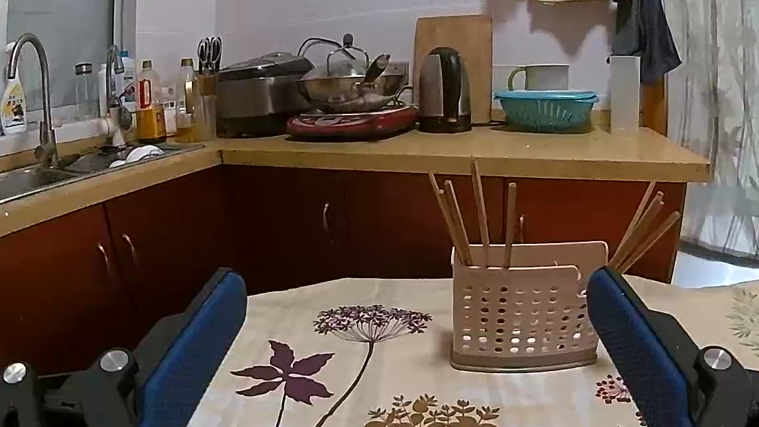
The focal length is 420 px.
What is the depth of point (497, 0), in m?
1.280
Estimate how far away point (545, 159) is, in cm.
76.0
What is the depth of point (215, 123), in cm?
117.5
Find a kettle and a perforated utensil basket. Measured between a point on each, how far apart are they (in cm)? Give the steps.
Kettle: pixel (442, 81), depth ≈ 108.8 cm
Perforated utensil basket: pixel (517, 318), depth ≈ 43.3 cm
Gap in the image plane ≈ 38.3 cm
Depth gap = 108.8 - 43.3 = 65.5 cm
Total distance = √(gap in the image plane² + depth gap²) = √(38.3² + 65.5²) = 75.9 cm
